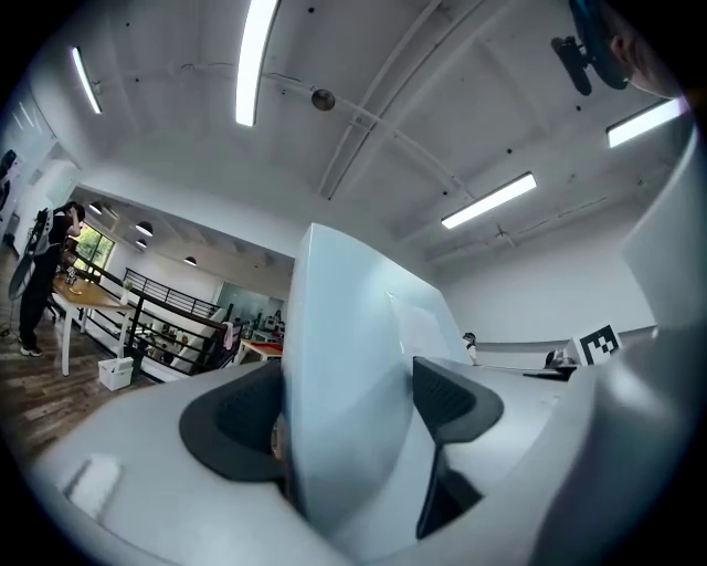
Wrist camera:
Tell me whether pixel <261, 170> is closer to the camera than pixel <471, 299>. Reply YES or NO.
YES
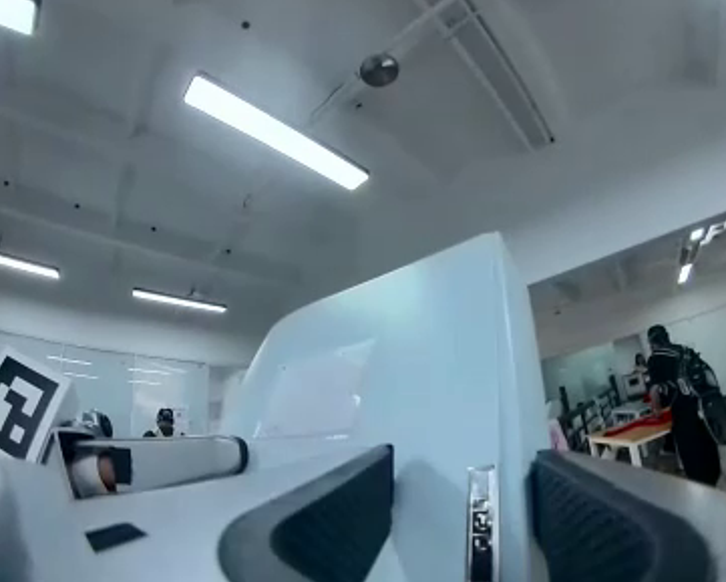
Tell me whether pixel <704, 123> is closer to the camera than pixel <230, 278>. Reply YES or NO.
YES
